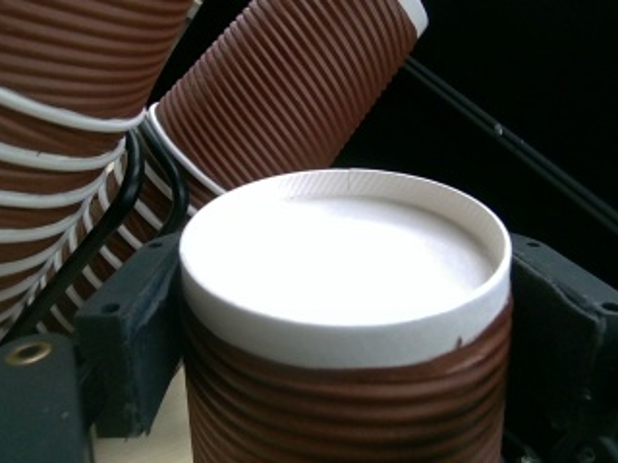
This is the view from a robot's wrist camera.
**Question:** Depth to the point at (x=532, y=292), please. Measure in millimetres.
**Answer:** Approximately 81 millimetres.

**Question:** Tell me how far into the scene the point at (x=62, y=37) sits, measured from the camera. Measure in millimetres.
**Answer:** Approximately 95 millimetres.

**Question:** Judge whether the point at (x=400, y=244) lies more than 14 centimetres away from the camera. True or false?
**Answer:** False.

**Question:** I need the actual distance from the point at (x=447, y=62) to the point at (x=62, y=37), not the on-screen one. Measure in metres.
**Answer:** Approximately 1.304 metres.

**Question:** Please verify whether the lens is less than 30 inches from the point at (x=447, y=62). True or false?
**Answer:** False.

